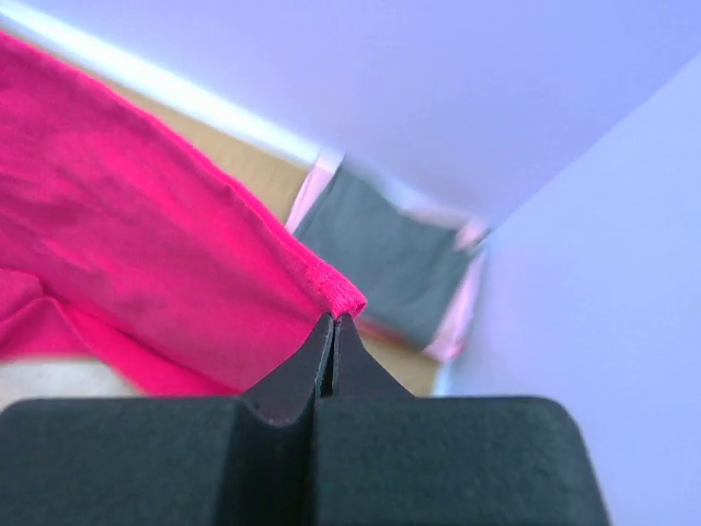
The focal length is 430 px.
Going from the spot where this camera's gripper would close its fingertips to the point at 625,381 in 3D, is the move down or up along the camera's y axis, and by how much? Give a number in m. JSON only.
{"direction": "down", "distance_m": 0.081}

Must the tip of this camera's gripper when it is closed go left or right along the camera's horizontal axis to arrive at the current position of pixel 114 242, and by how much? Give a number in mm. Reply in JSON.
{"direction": "left", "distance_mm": 167}

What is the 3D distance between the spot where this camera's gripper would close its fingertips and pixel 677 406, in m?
0.31

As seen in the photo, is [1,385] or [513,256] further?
[513,256]

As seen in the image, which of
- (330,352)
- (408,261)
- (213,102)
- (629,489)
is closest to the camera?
(330,352)

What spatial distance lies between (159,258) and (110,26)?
55.2 centimetres

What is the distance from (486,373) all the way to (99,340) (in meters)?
0.47

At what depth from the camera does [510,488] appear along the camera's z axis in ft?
0.10

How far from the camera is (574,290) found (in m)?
0.48

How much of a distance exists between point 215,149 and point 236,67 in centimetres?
12.6

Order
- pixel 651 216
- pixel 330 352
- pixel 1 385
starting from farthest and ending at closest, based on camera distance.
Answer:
1. pixel 1 385
2. pixel 651 216
3. pixel 330 352

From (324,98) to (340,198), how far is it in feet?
0.51

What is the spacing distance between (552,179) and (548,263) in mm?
149

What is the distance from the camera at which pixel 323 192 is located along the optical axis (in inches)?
24.58

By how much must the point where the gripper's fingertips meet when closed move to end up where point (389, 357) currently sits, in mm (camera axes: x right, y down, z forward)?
(57, 112, 465)

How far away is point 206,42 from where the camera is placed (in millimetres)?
613

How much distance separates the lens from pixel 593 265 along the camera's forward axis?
470 mm

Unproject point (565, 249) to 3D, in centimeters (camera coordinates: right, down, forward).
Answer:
(26.3, -2.0, 53.0)

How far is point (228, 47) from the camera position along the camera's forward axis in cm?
61.0

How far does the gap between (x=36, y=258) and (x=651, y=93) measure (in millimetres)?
632

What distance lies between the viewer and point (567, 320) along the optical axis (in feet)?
1.56

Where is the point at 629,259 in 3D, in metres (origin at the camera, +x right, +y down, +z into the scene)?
(0.273, -0.006, 0.422)

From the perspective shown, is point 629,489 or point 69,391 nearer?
point 629,489

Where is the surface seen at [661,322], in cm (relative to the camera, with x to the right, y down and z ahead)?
(26.0, 4.9, 36.0)

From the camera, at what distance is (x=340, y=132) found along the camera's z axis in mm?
680

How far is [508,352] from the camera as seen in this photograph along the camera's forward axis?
558 millimetres
